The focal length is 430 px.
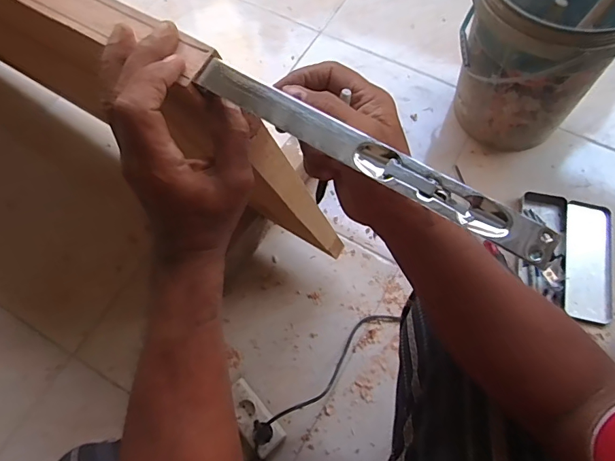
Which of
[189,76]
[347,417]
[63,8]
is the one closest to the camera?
[189,76]

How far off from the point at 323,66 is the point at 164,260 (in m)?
0.195

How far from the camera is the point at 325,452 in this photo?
797mm

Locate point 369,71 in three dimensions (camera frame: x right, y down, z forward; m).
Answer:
(0.164, -0.417, 1.113)

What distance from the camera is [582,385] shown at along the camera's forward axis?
0.314 meters

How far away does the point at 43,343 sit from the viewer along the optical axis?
0.931 metres

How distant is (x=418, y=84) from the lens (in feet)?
3.538

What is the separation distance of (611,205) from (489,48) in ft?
1.485

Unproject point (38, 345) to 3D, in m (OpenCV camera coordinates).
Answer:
(-0.551, 0.238, 0.927)

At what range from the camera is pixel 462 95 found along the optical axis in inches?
37.49

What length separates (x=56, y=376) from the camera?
920 mm

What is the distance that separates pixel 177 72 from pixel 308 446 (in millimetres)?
733

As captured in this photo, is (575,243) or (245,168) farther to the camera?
(575,243)

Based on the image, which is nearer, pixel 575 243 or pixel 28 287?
pixel 575 243

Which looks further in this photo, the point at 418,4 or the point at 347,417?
the point at 418,4

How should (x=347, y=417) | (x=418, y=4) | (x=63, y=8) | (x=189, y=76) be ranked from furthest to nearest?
(x=418, y=4) > (x=347, y=417) > (x=63, y=8) > (x=189, y=76)

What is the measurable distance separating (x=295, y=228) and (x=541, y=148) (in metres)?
0.599

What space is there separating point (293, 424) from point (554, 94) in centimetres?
81.2

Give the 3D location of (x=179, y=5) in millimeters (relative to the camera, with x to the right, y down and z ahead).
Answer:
(-363, -644, 1255)

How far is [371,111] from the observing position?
32.4 centimetres

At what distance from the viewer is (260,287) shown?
91.2cm

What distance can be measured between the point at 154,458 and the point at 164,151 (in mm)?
223

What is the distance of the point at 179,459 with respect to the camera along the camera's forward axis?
32.1 centimetres
